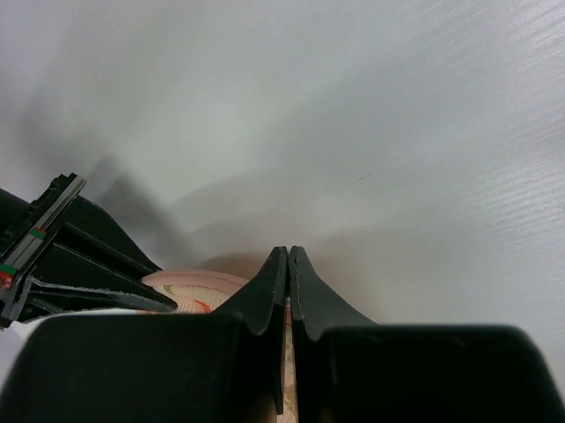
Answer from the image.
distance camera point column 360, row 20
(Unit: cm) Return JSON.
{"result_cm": 14.7}
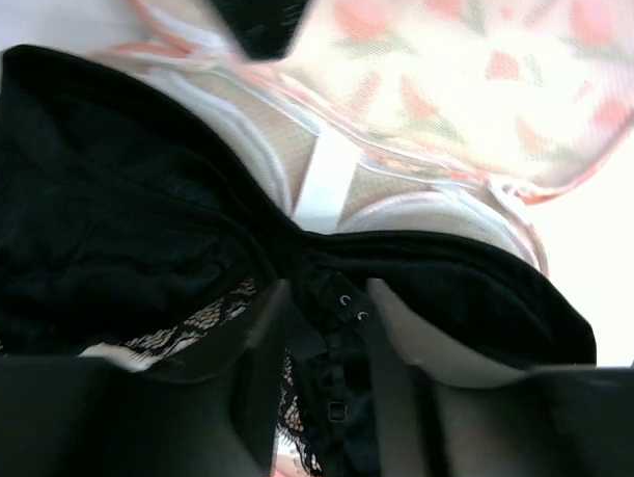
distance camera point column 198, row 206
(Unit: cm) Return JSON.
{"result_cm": 17.5}
